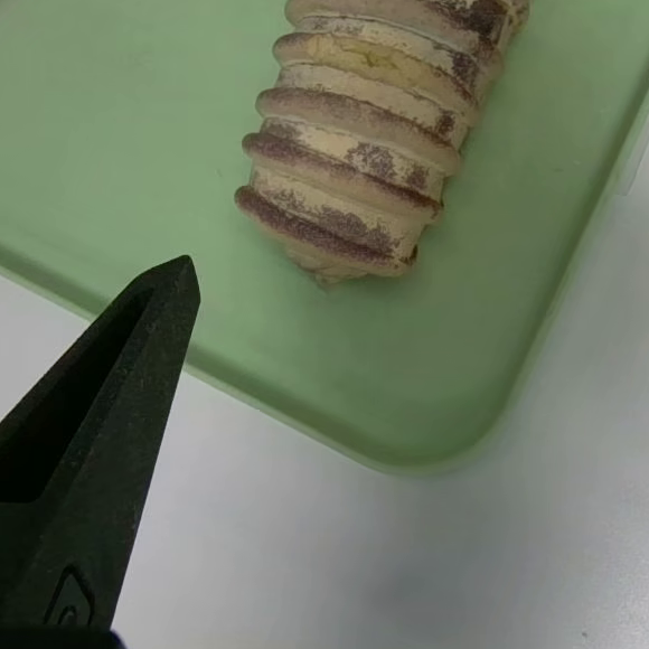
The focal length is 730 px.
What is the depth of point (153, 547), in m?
0.246
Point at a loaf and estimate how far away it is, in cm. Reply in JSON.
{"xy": [379, 100], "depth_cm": 20.3}
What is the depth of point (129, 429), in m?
0.092
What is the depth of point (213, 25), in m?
0.260
